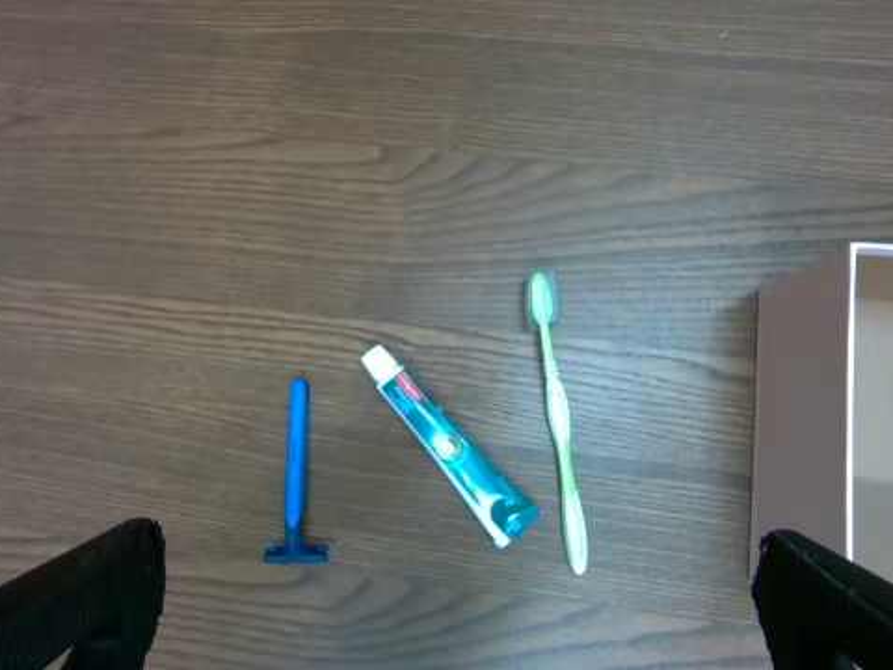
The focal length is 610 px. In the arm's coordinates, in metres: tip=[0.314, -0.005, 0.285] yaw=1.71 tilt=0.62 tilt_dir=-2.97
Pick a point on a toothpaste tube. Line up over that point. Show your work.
Toothpaste tube: pixel (503, 509)
Where the gripper would land: (474, 465)
Gap right in the picture ≈ 0.019 m
Gap up in the picture ≈ -0.026 m
Picture right, in the arm's axes = (cos(yaw), sin(yaw)) = (cos(1.71), sin(1.71)) = (-0.139, 0.990)
Picture up, in the arm's axes = (-sin(yaw), cos(yaw)) = (-0.990, -0.139)
Move = gap right × picture right + gap up × picture up = 0.019 × (-0.139, 0.990) + (-0.026) × (-0.990, -0.139) = (0.023, 0.022) m
Goal = tip + move = (0.314, -0.005) + (0.023, 0.022) = (0.337, 0.017) m
Length of the move = √(0.023² + 0.022²) = 0.032 m
Already lined up (within 0.02 m)? 0.032 ≥ 0.02, so no
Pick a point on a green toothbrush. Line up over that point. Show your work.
Green toothbrush: pixel (544, 285)
Where the gripper would land: (474, 465)
Gap right in the picture ≈ 0.044 m
Gap up in the picture ≈ 0.112 m
Picture right, in the arm's axes = (cos(yaw), sin(yaw)) = (cos(1.71), sin(1.71)) = (-0.139, 0.990)
Picture up, in the arm's axes = (-sin(yaw), cos(yaw)) = (-0.990, -0.139)
Move = gap right × picture right + gap up × picture up = 0.044 × (-0.139, 0.990) + 0.112 × (-0.990, -0.139) = (-0.117, 0.028) m
Goal = tip + move = (0.314, -0.005) + (-0.117, 0.028) = (0.197, 0.023) m
Length of the move = √((-0.117)² + 0.028²) = 0.120 m
Already lined up (within 0.02 m)? 0.120 ≥ 0.02, so no
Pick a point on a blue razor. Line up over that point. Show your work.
Blue razor: pixel (291, 551)
Where the gripper would land: (474, 465)
Gap right in the picture ≈ -0.111 m
Gap up in the picture ≈ -0.053 m
Picture right, in the arm's axes = (cos(yaw), sin(yaw)) = (cos(1.71), sin(1.71)) = (-0.139, 0.990)
Picture up, in the arm's axes = (-sin(yaw), cos(yaw)) = (-0.990, -0.139)
Move = gap right × picture right + gap up × picture up = -0.111 × (-0.139, 0.990) + (-0.053) × (-0.990, -0.139) = (0.068, -0.103) m
Goal = tip + move = (0.314, -0.005) + (0.068, -0.103) = (0.382, -0.108) m
Length of the move = √(0.068² + (-0.103)²) = 0.123 m
Already lined up (within 0.02 m)? 0.123 ≥ 0.02, so no
